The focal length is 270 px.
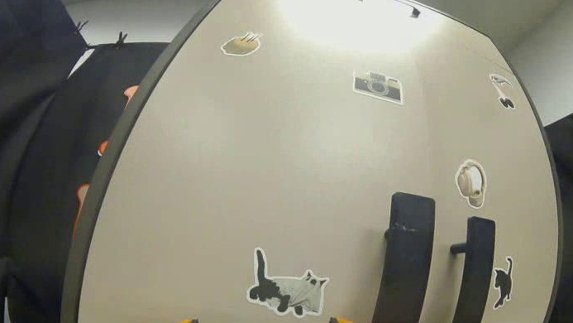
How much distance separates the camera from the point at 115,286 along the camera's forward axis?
14.1 centimetres

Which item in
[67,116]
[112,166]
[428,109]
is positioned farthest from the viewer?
[67,116]

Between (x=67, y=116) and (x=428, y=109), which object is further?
(x=67, y=116)

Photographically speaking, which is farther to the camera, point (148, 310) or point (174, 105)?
point (174, 105)

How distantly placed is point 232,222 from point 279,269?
4.9cm

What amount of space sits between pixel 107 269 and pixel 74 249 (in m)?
0.037

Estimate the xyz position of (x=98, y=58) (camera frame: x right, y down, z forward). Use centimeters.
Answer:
(-87.2, -60.4, 94.8)

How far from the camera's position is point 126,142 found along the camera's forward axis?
194 millimetres

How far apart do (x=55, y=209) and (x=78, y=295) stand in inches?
32.34

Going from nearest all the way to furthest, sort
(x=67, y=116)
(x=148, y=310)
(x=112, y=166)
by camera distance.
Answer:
1. (x=148, y=310)
2. (x=112, y=166)
3. (x=67, y=116)

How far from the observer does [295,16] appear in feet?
0.947

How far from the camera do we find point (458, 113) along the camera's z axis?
246 millimetres

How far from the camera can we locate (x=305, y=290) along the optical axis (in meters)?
0.157

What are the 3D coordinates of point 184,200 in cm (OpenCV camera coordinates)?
(-7.3, 3.1, 17.8)

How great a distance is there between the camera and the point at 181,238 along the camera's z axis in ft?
0.543

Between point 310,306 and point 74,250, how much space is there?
0.188 metres

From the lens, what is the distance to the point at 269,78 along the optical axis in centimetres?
23.5

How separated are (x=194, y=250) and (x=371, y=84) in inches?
9.00

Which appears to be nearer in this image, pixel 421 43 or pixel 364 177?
pixel 364 177

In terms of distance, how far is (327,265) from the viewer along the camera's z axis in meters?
0.167

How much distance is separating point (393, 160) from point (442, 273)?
0.114 metres

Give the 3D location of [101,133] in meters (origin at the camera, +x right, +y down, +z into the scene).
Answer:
(-0.677, -0.140, 0.805)

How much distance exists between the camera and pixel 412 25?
320 millimetres
